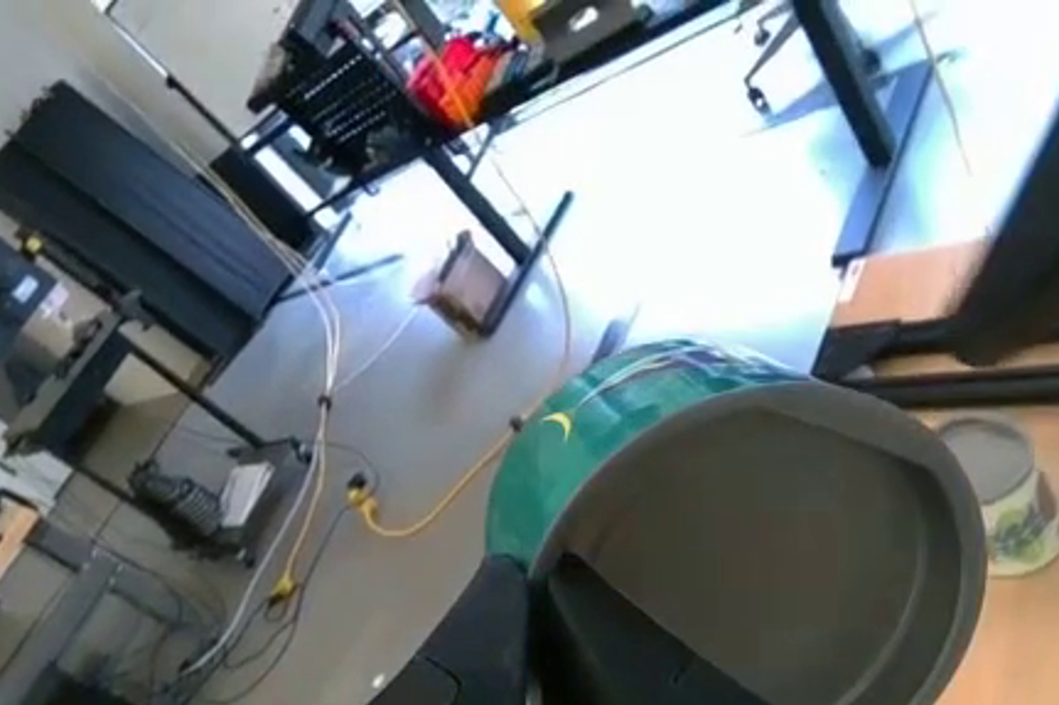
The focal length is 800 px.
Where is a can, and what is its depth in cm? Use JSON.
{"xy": [1020, 514], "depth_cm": 44.3}
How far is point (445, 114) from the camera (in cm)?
214.6
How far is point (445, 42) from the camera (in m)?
2.265
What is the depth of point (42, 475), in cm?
351.3
